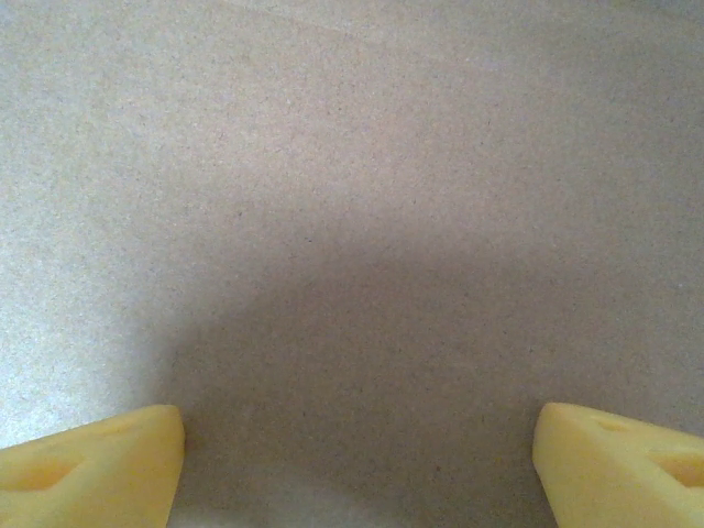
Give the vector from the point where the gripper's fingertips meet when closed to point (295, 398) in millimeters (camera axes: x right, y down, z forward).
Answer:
(-15, -6, 3)

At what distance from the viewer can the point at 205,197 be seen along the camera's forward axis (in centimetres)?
10.2

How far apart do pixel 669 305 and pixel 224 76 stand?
11.5 cm

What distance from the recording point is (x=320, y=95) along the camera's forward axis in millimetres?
103

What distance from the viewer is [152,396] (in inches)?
3.85

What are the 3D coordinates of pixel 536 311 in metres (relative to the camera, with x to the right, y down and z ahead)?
(0.041, 0.010, 0.095)

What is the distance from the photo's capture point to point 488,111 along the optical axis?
10.1cm

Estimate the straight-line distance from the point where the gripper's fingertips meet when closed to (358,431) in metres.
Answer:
0.002

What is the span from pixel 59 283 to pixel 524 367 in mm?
108

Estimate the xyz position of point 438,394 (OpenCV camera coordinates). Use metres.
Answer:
(0.019, 0.027, 0.094)

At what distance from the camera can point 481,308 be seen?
0.315ft

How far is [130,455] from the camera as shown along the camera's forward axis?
73 millimetres

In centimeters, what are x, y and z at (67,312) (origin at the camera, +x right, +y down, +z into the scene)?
(-6.7, 1.0, 10.1)

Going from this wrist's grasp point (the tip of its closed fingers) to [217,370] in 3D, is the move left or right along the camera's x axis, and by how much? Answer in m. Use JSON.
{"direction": "left", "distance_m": 0.032}

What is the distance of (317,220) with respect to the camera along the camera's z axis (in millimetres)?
100

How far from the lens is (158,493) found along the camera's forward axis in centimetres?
8.2

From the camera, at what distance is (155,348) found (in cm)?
9.9

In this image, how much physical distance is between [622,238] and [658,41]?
4.8 centimetres

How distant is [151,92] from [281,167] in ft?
0.125

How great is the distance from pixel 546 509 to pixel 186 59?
132 mm
